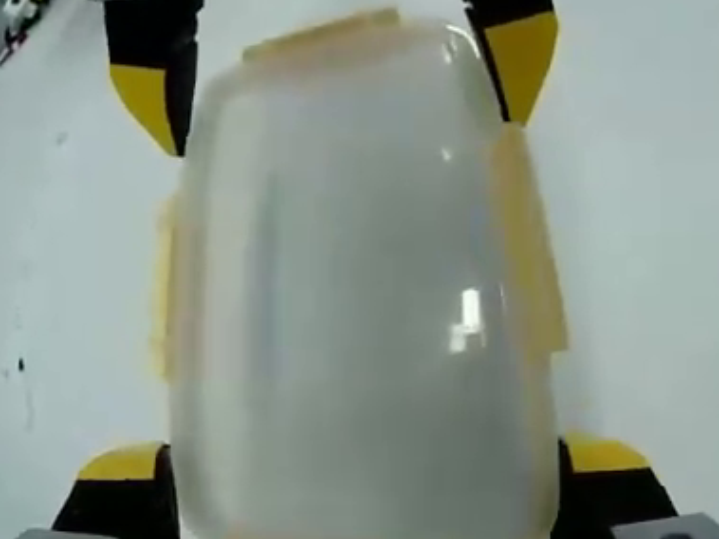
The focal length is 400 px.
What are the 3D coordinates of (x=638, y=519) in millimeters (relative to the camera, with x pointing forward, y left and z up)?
(53, -55, -50)

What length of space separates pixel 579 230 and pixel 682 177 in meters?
0.07

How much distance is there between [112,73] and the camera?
9.6 centimetres

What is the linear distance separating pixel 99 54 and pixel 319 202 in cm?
32.5

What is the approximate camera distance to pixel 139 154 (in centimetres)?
23.7

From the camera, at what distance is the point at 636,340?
0.14m

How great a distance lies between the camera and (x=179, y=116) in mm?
119

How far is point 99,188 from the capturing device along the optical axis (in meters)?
0.24

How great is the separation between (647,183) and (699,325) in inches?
2.75

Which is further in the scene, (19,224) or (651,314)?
(19,224)

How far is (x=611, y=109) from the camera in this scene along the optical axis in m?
0.16

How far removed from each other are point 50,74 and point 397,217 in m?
0.48

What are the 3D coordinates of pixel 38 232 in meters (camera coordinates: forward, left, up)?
(0.257, 0.269, 0.029)

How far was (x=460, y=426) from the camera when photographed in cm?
17.2

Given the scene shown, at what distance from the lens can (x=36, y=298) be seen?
23.8cm

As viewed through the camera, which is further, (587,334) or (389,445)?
(389,445)

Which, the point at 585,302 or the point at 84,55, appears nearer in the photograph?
the point at 585,302

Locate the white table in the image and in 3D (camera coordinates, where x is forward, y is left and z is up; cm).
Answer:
(695, 183), at (14.1, -16.3, 4.1)
